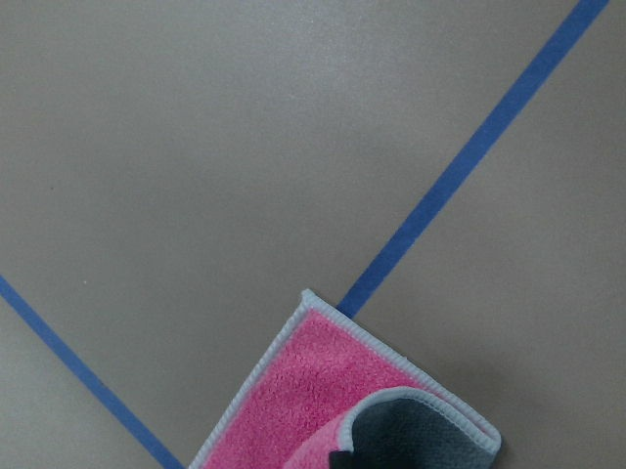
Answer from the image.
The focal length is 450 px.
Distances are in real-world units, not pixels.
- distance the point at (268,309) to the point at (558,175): 15.5 cm
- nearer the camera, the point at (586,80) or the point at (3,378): the point at (586,80)
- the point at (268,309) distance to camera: 24.1 cm
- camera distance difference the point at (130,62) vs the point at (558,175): 6.3 cm
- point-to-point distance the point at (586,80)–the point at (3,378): 37.3 cm
